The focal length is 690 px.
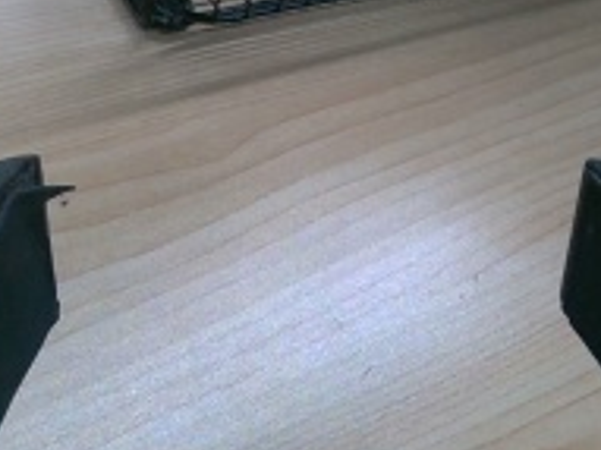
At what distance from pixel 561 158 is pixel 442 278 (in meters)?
0.077

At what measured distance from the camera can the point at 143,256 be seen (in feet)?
0.627

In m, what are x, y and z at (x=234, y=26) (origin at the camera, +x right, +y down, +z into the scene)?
(-0.025, -0.074, 0.252)

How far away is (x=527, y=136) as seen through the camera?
25.2 centimetres

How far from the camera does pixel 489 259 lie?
0.712 ft

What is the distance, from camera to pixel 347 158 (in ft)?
0.747

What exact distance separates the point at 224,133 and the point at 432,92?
0.083 meters

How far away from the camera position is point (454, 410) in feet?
0.611

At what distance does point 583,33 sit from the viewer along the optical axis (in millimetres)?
297

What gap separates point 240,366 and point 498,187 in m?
0.112

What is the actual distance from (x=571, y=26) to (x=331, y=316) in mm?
187

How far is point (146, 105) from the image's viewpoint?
22.2cm

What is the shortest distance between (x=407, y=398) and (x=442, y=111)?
4.39 inches

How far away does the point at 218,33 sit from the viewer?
248mm

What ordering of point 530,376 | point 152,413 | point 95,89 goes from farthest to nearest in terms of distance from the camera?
1. point 95,89
2. point 530,376
3. point 152,413

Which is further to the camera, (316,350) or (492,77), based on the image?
(492,77)

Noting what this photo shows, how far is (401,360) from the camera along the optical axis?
0.191 m

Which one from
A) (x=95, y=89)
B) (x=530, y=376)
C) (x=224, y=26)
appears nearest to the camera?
(x=530, y=376)

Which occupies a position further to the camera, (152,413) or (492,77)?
(492,77)

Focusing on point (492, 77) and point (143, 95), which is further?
point (492, 77)

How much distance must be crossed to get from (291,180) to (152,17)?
0.079 metres

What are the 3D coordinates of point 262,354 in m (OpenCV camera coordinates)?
(-0.010, 0.034, 0.183)

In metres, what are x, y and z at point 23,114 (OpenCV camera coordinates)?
(-0.087, -0.035, 0.209)
